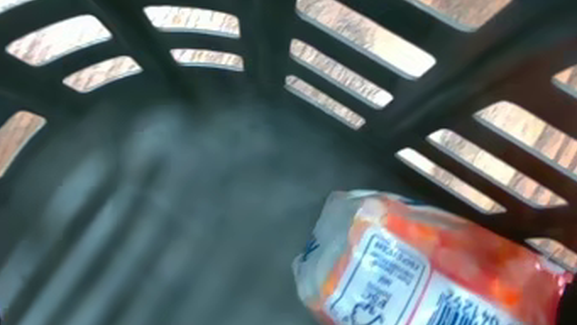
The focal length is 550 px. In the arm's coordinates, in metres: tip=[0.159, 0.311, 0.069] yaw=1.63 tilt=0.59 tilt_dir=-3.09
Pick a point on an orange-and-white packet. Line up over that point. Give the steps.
Orange-and-white packet: at (435, 297)
Where the gripper would land: (275, 266)
Error right in the image ≈ 0.027 m
Error up in the image ≈ 0.003 m
Image right, in the arm's axes = (cos(yaw), sin(yaw)) = (cos(1.63), sin(1.63)) = (-0.059, 0.998)
Image up, in the arm's axes = (-sin(yaw), cos(yaw)) = (-0.998, -0.059)
Move = error right × image right + error up × image up = 0.027 × (-0.059, 0.998) + 0.003 × (-0.998, -0.059) = (-0.005, 0.027) m
Target = tip + move = (0.159, 0.311) + (-0.005, 0.027) = (0.154, 0.338) m
Length of the move = √((-0.005)² + 0.027²) = 0.027 m
Already lined up (within 0.02 m)? 0.027 ≥ 0.02, so no
